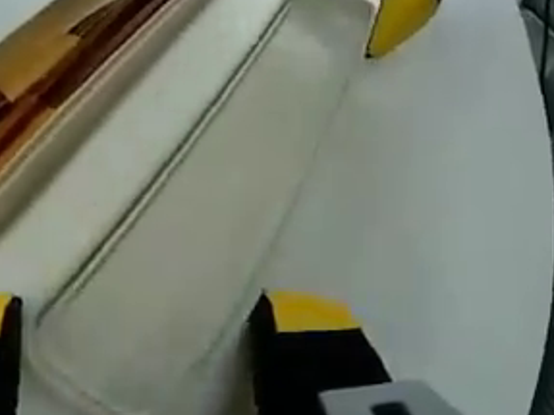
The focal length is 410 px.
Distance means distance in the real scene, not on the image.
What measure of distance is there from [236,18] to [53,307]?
173 millimetres

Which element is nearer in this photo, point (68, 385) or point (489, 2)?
point (68, 385)

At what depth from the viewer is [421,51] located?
238mm

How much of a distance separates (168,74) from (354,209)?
10.2cm

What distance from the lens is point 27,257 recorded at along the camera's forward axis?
0.392 feet

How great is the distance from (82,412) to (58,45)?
15.2cm

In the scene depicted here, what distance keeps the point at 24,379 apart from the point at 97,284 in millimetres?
41

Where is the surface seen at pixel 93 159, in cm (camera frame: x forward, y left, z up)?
(14.4, 7.0, 1.7)

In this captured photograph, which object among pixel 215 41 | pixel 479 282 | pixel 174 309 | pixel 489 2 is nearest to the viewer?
pixel 174 309

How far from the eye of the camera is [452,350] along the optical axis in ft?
0.487

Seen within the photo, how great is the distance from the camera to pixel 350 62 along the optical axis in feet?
0.696

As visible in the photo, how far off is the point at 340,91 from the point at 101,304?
0.146 m

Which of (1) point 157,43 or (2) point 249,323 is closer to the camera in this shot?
(2) point 249,323

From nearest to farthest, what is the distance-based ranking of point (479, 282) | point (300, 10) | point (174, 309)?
point (174, 309), point (479, 282), point (300, 10)

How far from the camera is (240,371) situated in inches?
4.94

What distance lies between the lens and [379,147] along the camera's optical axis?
7.34 inches

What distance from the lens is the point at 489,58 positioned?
0.260m

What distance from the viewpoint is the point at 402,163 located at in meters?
0.186

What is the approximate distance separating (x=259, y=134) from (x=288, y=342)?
99 mm

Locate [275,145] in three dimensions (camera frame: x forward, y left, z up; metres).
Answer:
(0.170, 0.001, 0.026)

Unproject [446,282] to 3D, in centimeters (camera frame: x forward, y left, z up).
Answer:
(16.2, -7.4, -3.5)

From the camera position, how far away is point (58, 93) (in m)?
0.141

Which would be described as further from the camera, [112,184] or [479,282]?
[479,282]
